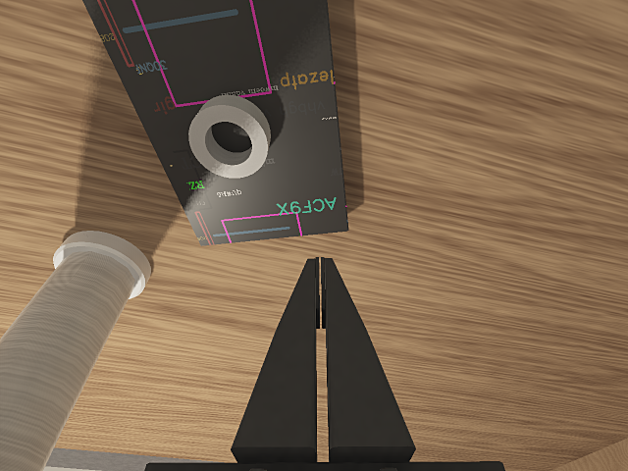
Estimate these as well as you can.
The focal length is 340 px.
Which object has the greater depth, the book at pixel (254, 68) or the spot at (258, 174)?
spot at (258, 174)
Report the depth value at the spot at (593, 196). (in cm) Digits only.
31.0
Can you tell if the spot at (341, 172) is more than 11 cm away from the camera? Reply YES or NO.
YES.
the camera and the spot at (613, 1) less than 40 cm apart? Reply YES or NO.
YES.
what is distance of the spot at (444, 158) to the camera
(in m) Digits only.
0.286
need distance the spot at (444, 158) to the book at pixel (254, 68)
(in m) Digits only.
0.169
